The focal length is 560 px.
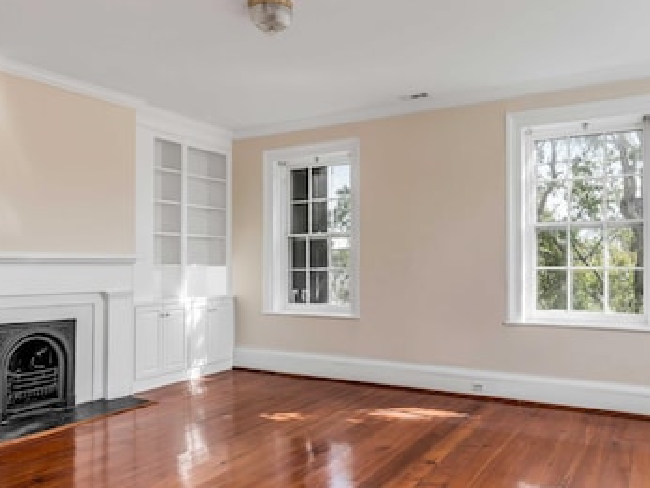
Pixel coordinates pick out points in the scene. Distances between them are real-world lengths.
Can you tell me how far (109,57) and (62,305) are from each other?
6.30 ft

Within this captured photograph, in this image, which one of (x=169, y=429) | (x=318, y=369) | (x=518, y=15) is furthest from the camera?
(x=318, y=369)

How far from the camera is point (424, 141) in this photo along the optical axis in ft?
16.6

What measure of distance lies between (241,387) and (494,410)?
2.27 meters

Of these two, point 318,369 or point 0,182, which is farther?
point 318,369

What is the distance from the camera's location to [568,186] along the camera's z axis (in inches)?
177

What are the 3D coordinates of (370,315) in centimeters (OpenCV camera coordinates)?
(44, 68, 532)

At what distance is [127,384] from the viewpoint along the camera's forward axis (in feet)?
16.0

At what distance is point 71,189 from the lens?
4.57 meters

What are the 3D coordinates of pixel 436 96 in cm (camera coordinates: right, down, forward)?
(97, -127, 489)

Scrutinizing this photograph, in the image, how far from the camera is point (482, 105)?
4776 mm

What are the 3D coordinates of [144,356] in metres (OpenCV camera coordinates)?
(-1.62, 1.02, 5.13)

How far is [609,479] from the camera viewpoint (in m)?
2.93

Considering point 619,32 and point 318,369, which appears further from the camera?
point 318,369

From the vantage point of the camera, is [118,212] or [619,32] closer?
[619,32]

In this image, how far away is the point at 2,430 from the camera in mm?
3854

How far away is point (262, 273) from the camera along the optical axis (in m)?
6.02

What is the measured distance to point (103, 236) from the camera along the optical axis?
480 cm

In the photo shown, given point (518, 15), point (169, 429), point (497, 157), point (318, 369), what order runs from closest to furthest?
point (518, 15) → point (169, 429) → point (497, 157) → point (318, 369)

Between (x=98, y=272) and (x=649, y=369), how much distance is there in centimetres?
435

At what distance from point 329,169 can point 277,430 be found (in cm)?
285

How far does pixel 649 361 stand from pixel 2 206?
481 centimetres

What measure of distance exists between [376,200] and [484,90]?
53.8 inches
